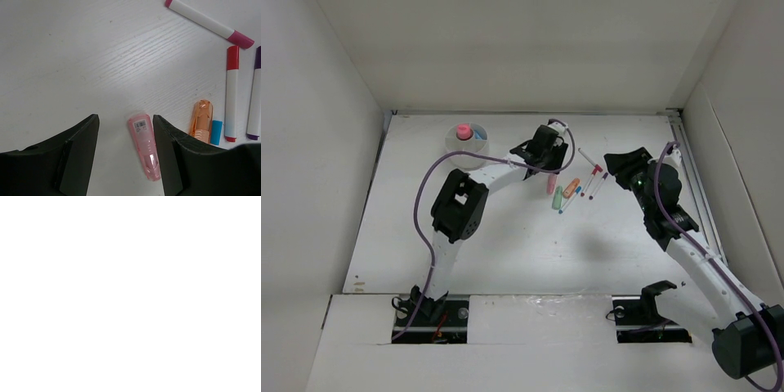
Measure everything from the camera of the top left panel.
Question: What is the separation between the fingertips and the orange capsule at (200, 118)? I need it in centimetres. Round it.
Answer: 10 centimetres

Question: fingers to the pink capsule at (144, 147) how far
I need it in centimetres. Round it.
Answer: 6 centimetres

